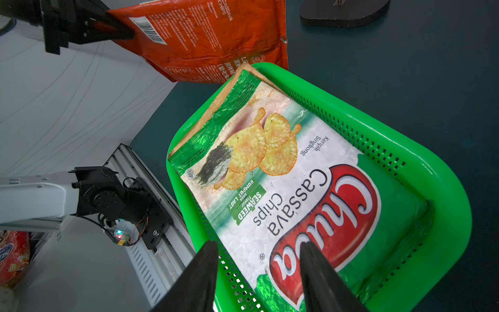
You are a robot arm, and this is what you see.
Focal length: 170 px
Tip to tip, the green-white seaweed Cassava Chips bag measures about 0.32 meters.
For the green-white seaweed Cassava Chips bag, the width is 0.18 meters.
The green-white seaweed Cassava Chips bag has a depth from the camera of 0.21 meters.
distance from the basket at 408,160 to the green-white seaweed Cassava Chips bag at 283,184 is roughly 0.14 meters
